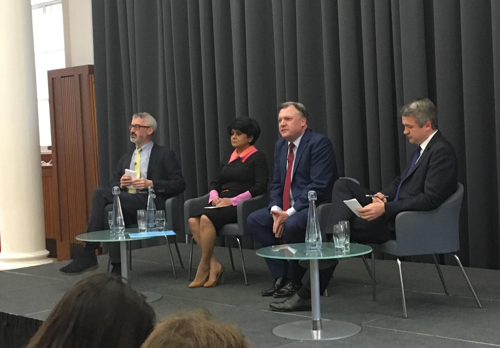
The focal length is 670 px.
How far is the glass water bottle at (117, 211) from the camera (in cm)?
434.4
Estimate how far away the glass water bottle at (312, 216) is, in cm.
332.2
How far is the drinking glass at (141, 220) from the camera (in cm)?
435.2
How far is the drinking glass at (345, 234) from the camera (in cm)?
330.1
